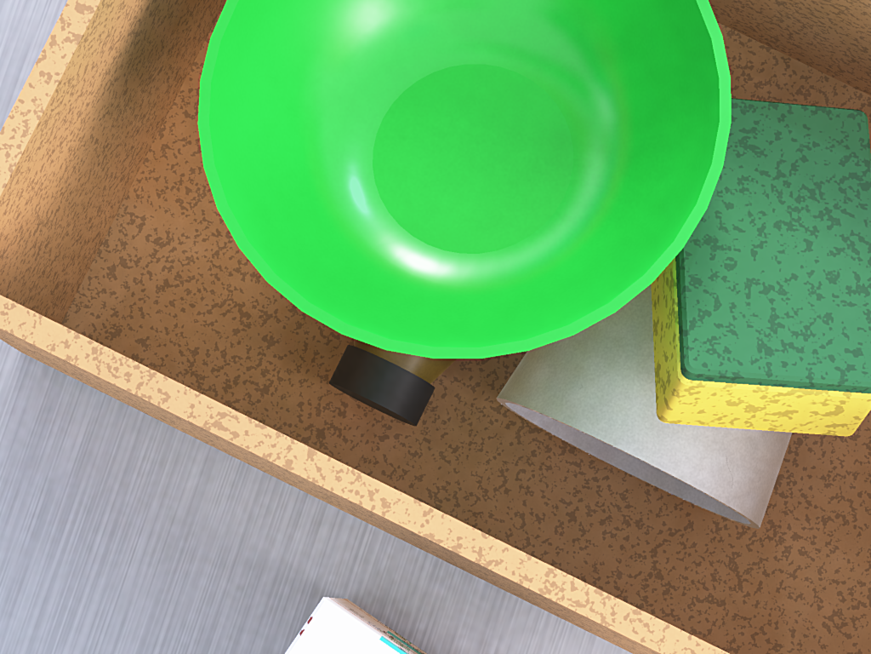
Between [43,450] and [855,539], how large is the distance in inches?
10.10

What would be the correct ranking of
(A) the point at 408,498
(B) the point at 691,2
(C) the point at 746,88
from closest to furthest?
(A) the point at 408,498 < (B) the point at 691,2 < (C) the point at 746,88

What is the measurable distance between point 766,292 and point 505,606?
0.560 feet

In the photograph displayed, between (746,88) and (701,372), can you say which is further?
(746,88)

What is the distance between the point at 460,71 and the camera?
743mm

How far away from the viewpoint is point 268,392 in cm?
82.7

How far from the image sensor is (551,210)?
72.9 cm

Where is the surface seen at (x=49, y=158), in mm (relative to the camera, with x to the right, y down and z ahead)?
(-103, -45, 700)

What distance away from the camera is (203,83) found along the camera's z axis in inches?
27.57

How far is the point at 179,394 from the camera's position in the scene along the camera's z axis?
2.163ft

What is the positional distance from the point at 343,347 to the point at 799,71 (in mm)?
170

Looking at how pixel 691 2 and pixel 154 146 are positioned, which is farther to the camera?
pixel 154 146

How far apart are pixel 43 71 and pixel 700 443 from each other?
0.701ft

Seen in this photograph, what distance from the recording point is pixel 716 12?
0.829 meters

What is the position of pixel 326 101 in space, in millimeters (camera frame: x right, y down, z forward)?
(-31, -63, 737)

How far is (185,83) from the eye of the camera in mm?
837

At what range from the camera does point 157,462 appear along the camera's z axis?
2.714ft

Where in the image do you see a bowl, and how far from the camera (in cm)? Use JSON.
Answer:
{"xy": [463, 158], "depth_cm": 73.5}
